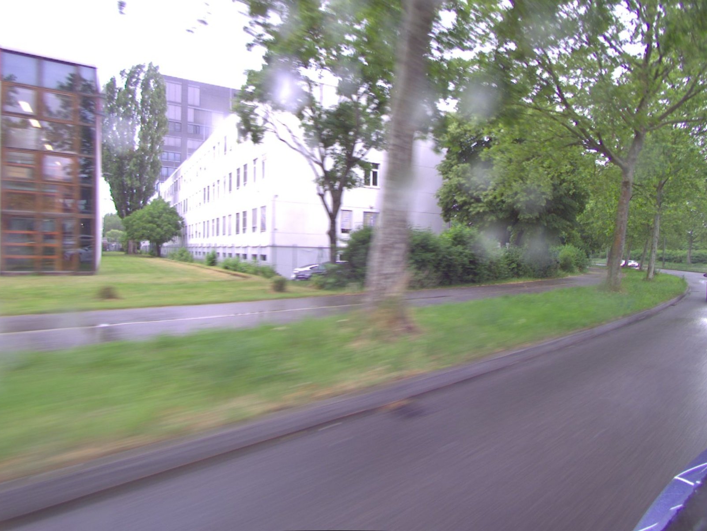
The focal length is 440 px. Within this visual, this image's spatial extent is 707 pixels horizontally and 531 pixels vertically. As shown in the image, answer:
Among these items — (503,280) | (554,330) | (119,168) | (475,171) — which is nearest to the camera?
(554,330)

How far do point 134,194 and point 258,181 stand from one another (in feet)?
140

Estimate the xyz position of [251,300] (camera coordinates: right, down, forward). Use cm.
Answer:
(-298, 98, 1270)

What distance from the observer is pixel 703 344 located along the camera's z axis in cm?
862

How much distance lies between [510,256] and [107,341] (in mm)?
27012

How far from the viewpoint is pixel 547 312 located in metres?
11.1

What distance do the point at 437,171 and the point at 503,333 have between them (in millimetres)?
32901

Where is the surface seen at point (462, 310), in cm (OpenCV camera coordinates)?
(276, 109, 1121)

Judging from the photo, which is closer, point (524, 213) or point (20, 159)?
point (20, 159)

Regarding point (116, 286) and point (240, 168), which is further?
point (240, 168)

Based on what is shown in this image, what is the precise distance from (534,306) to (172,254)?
43604mm

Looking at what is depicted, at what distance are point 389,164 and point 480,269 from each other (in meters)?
17.0

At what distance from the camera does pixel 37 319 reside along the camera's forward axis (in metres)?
8.57

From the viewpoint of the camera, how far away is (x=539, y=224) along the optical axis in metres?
30.6

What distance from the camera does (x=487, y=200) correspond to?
30819 millimetres

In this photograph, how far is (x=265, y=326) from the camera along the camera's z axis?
25.3 feet

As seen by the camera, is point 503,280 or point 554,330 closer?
point 554,330

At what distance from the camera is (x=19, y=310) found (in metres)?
9.13

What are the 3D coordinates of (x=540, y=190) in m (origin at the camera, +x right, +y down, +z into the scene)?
(12.42, -4.77, 29.58)

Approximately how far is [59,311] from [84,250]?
34.7 ft

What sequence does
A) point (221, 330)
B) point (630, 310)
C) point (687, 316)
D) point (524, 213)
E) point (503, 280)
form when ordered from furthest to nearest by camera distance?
point (524, 213)
point (503, 280)
point (687, 316)
point (630, 310)
point (221, 330)

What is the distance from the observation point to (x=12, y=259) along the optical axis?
21.2 metres

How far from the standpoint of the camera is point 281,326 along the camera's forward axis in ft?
26.0
